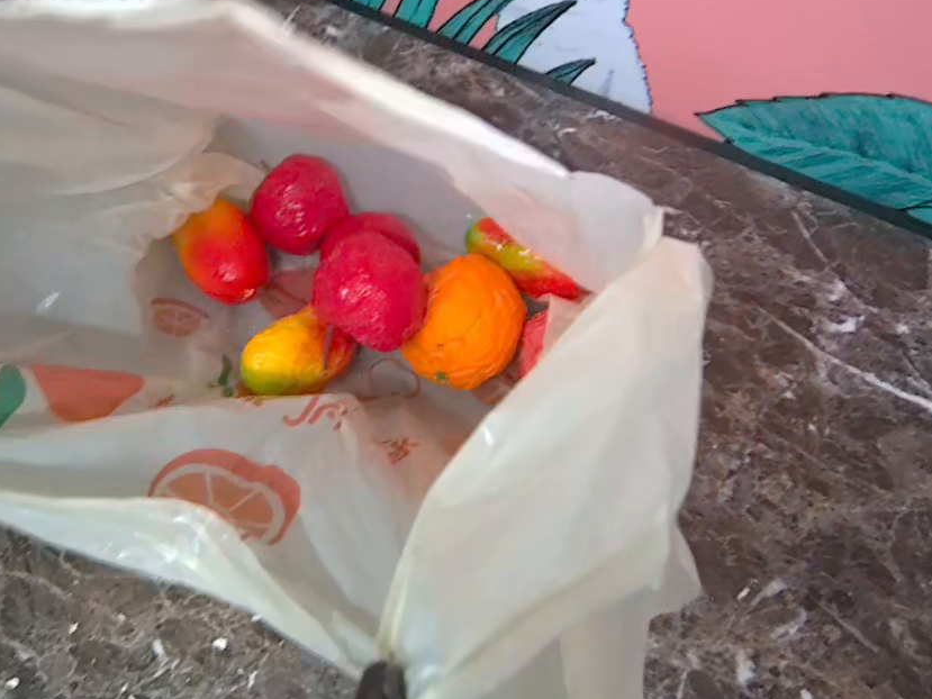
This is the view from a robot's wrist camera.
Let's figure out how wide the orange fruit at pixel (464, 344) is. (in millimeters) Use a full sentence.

To fit around the orange fruit at pixel (464, 344), the fingers should spread 52 millimeters.

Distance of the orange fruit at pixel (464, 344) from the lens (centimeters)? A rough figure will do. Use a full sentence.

From the lens, the orange fruit at pixel (464, 344) is about 39 centimeters away.

